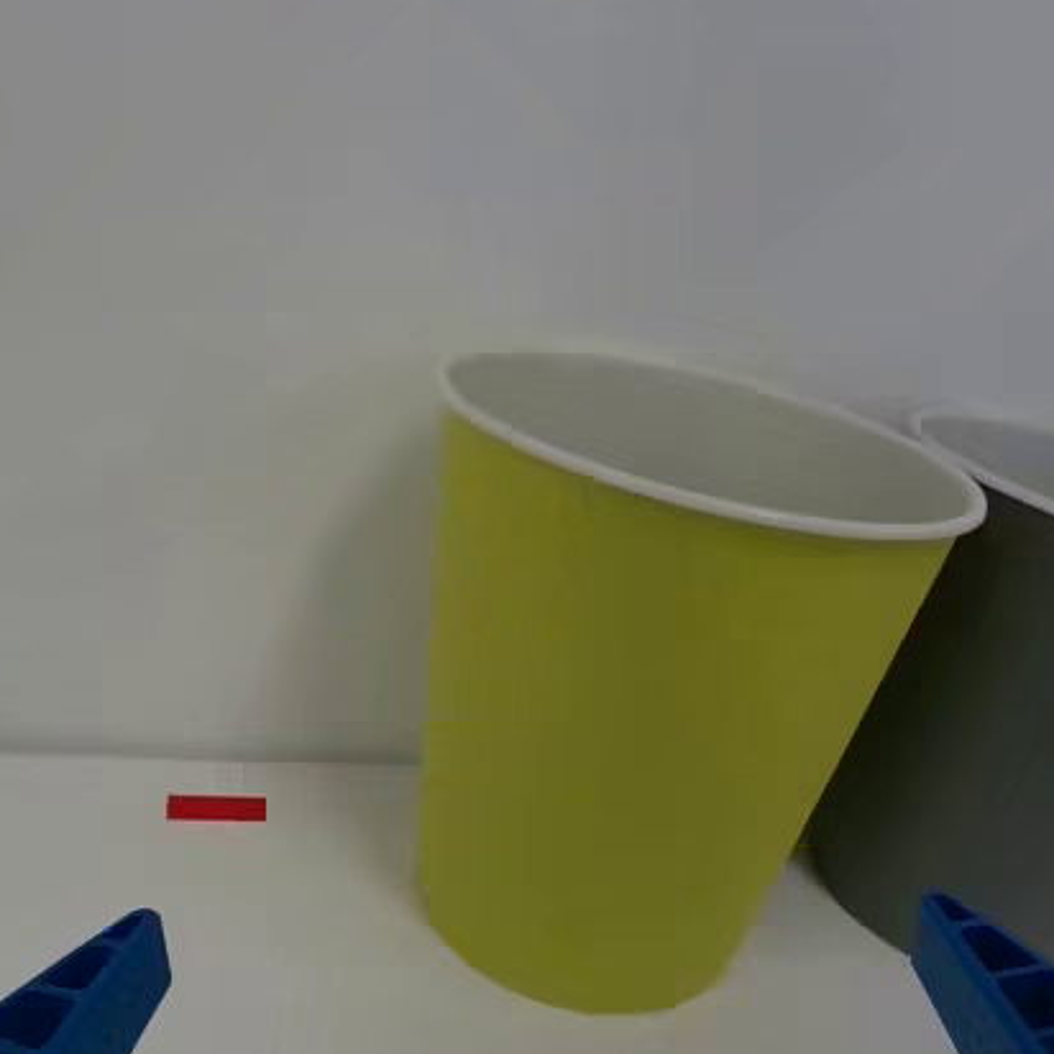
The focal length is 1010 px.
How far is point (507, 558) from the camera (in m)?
0.34
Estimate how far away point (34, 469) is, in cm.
42.6
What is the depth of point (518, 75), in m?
0.40
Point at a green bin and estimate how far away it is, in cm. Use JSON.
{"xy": [630, 717], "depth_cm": 34.4}
